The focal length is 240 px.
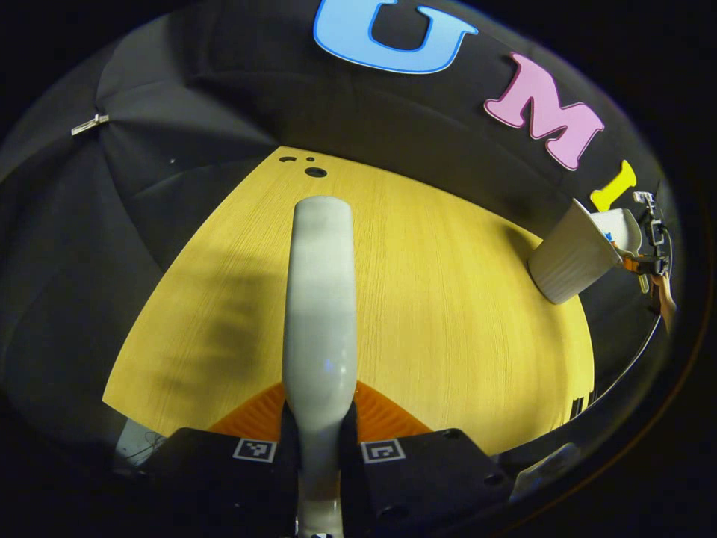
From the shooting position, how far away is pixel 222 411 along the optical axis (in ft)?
0.612

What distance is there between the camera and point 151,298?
0.237 m

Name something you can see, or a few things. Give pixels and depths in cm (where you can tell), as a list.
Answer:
- yellow wood tabletop (435, 314): 37.9 cm
- white garbage bin (567, 255)
- broom (318, 298): 11.9 cm
- dustpan (623, 229)

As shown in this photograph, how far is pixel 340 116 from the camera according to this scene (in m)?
0.525

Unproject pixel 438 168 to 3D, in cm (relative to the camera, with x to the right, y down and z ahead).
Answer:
(25.9, -34.4, 64.8)

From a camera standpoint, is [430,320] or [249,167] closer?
[430,320]

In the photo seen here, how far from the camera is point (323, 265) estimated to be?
12.8cm

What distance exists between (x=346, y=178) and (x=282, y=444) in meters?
0.638

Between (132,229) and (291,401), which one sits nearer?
(291,401)

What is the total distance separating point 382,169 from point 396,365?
638 mm

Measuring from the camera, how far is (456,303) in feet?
1.345

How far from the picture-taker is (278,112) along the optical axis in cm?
51.3

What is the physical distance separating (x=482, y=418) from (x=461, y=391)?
7.4 centimetres

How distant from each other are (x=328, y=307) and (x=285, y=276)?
24.0 centimetres

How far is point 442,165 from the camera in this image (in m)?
0.633

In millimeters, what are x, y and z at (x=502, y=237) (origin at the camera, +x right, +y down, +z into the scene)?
(466, -114, 662)

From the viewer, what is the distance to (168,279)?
26.6 cm
